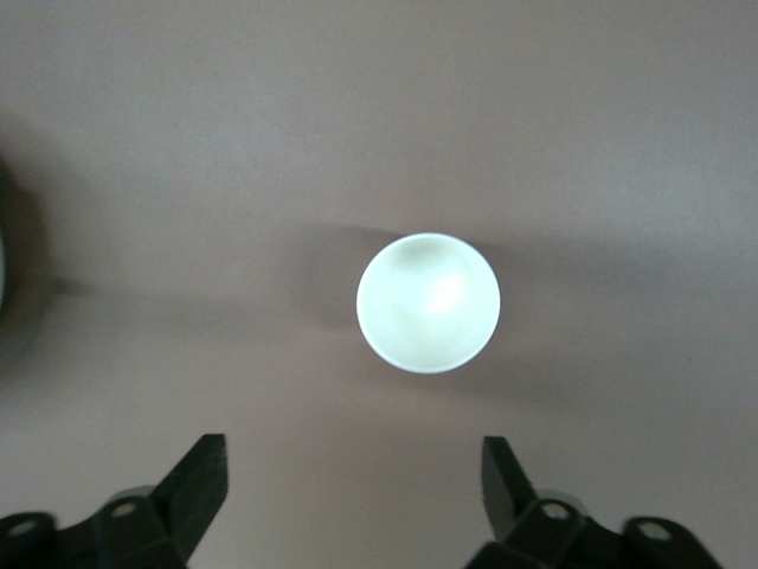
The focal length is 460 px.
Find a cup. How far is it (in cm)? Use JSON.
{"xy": [428, 301], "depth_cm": 30.6}
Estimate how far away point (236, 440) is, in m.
0.358
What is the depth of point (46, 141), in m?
0.314
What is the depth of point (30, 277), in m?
0.334
